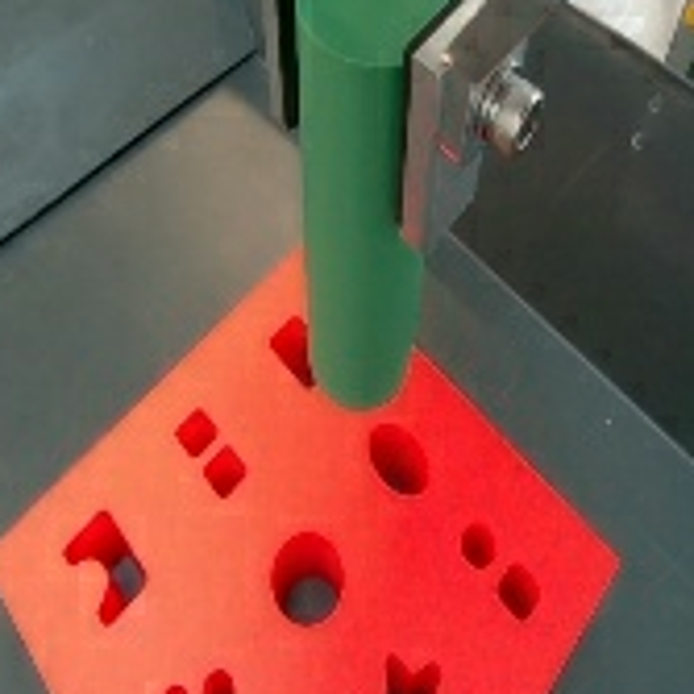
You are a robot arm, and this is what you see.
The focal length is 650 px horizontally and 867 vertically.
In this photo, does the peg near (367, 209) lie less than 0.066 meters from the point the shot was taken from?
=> No.
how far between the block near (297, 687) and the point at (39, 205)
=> About 0.337 meters.
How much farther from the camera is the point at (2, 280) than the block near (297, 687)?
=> About 0.152 meters.
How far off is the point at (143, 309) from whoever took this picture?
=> About 0.451 meters.
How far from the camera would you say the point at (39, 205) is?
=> About 0.480 meters.
